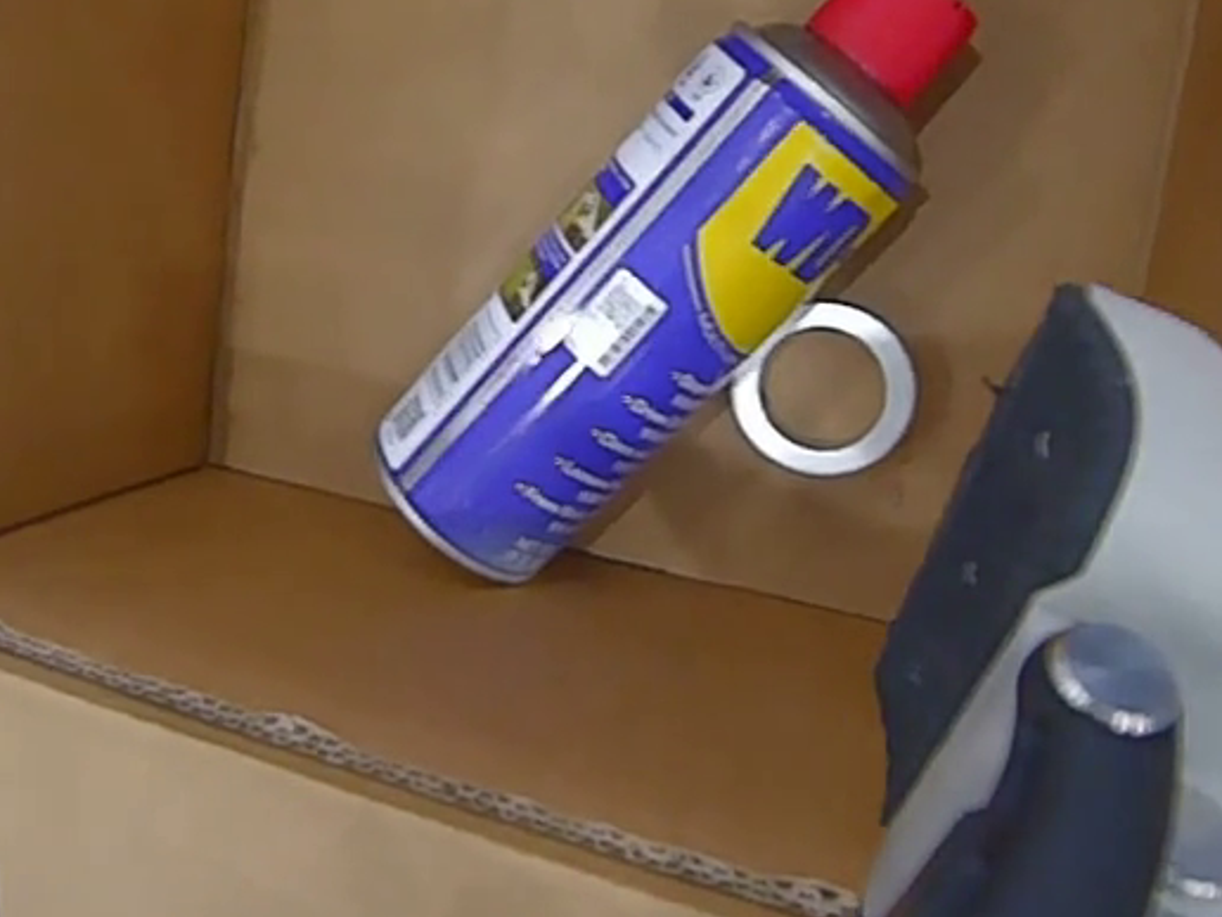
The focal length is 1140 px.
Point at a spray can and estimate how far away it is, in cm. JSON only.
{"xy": [775, 159], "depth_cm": 27.2}
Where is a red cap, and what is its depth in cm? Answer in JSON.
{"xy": [891, 20], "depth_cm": 27.4}
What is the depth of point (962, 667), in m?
0.09
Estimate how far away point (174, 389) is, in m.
0.39
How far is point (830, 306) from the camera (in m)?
0.32
